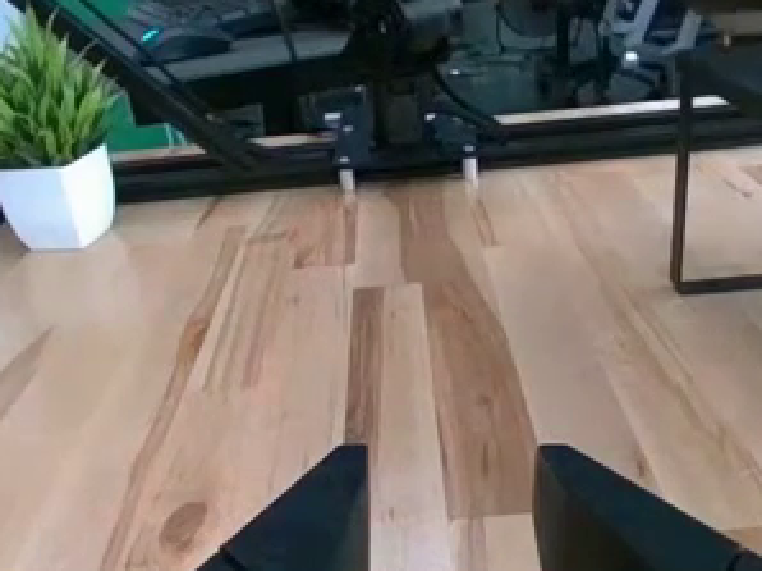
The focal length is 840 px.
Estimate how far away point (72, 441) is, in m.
0.415
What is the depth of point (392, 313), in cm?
50.6
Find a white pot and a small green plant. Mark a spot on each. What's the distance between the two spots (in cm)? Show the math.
White pot: at (57, 203), depth ~ 61.9 cm
Small green plant: at (42, 93), depth ~ 58.2 cm
Difference across the image ~ 7.1 cm
Depth difference = 61.9 - 58.2 = 3.7 cm
Distance = sqrt(difference across the image**2 + depth difference**2) = sqrt(7.1**2 + 3.7**2) = 8.0 cm
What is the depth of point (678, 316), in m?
0.471
